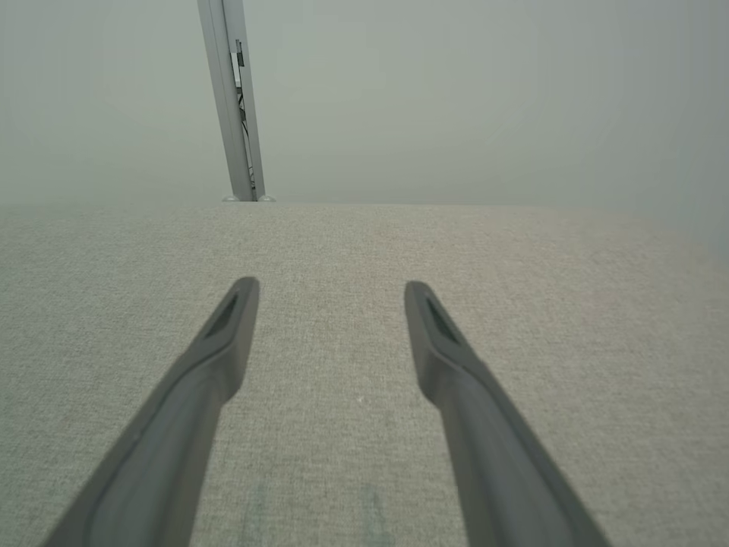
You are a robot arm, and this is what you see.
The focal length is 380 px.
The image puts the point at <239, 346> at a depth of 3.3 inches.
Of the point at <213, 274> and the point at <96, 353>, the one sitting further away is the point at <213, 274>.
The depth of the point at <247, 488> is 6.2 inches.
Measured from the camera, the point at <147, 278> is 10.7 inches away.
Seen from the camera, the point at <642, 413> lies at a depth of 7.9 inches.
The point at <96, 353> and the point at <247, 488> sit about 5.1 inches from each other.
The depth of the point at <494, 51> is 22.1 inches.
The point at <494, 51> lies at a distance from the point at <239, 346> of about 24.9 inches.
